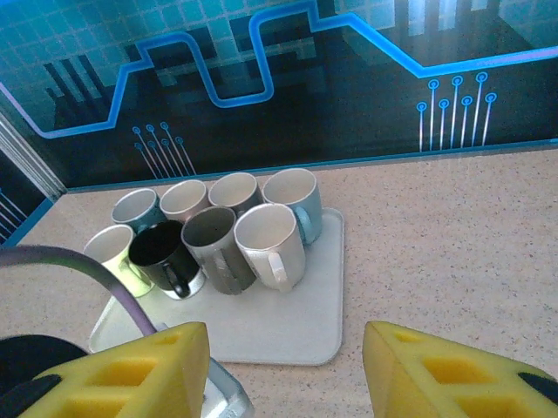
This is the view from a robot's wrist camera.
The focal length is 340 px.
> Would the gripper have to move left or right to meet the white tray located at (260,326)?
Should be left.
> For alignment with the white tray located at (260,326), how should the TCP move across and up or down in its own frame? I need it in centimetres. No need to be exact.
Go 3cm to the left and 27cm down.
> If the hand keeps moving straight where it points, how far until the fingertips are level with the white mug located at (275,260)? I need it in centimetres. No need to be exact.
That'd be 28cm.
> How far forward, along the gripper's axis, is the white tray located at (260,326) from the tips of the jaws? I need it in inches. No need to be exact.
11in along the approach axis.
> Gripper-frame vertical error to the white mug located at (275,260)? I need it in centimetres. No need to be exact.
Move the gripper 16cm down.
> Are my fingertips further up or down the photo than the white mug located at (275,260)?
The fingertips are further down in the photo.
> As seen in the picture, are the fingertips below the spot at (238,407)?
No.
